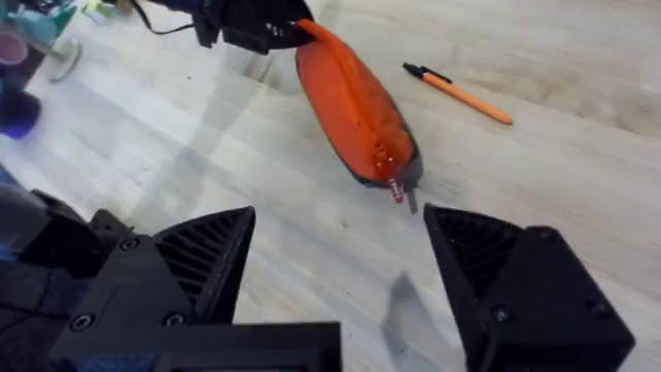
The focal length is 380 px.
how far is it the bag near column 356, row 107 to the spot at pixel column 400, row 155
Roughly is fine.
0.06 m.

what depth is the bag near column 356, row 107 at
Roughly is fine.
0.37 m.

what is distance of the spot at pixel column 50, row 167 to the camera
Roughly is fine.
0.70 m.

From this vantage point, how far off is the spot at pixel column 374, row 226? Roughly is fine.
0.43 m.

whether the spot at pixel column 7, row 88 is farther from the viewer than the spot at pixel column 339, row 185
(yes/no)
Yes.

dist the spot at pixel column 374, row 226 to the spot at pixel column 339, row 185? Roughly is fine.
0.07 m.

